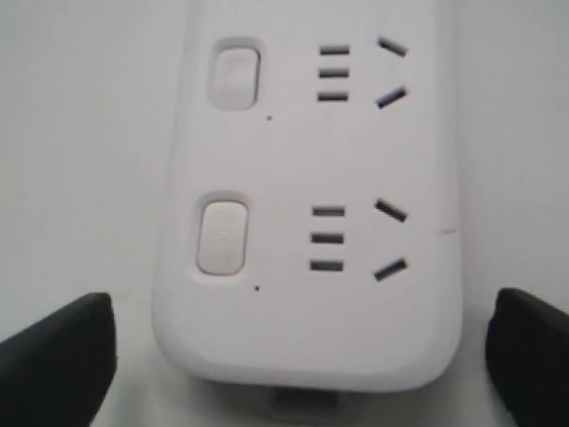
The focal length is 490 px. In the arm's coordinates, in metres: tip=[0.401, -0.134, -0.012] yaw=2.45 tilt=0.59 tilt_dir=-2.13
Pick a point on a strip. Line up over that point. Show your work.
Strip: pixel (312, 307)
Spot straight below the gripper: (306, 345)
Gap right in the picture ≈ 0.002 m
Gap up in the picture ≈ 0.010 m
Picture right, in the arm's axes = (cos(yaw), sin(yaw)) = (cos(2.45), sin(2.45)) = (-0.770, 0.638)
Picture up, in the arm's axes = (-sin(yaw), cos(yaw)) = (-0.638, -0.770)
Move = gap right × picture right + gap up × picture up = 0.002 × (-0.770, 0.638) + 0.010 × (-0.638, -0.770) = (-0.008, -0.006) m
New position = tip + move = (0.401, -0.134) + (-0.008, -0.006) = (0.393, -0.140) m
Distance to move = √((-0.008)² + (-0.006)²) = 0.010 m
Lined up before moving (within 0.02 m)? 0.010 < 0.02, so yes
